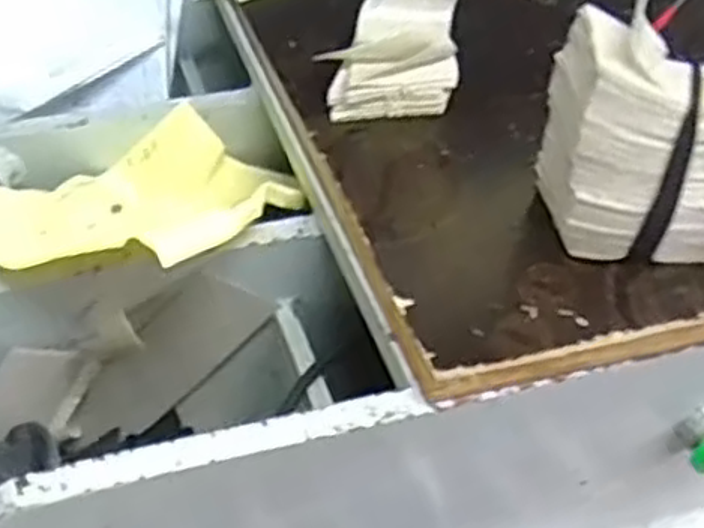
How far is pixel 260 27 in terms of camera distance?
0.664 m

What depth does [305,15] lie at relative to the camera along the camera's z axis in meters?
0.687

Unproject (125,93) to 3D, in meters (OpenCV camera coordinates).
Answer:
(-0.172, -0.129, 0.726)

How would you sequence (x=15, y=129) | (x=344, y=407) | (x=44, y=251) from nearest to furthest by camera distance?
(x=344, y=407), (x=44, y=251), (x=15, y=129)

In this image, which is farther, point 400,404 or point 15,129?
point 15,129

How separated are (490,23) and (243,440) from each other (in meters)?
0.408

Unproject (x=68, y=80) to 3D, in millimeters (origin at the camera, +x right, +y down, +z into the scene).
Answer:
(-203, -132, 684)

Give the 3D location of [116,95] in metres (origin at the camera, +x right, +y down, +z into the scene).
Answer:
(-0.178, -0.128, 0.724)

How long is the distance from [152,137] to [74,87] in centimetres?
9.7

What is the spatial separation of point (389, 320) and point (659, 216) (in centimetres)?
14.1

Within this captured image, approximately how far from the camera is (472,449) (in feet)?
2.294

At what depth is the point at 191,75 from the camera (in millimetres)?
773

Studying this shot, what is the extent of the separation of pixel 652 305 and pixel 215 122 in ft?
1.058

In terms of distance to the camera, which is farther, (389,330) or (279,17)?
(279,17)

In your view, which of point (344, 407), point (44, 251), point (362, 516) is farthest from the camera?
point (362, 516)

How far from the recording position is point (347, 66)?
1.950ft

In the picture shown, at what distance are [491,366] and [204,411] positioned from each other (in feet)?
0.867

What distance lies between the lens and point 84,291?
52.4 centimetres

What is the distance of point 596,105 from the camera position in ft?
1.454

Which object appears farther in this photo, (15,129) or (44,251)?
(15,129)

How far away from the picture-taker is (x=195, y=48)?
2.543 feet

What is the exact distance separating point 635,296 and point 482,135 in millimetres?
151

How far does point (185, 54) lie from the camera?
2.545ft
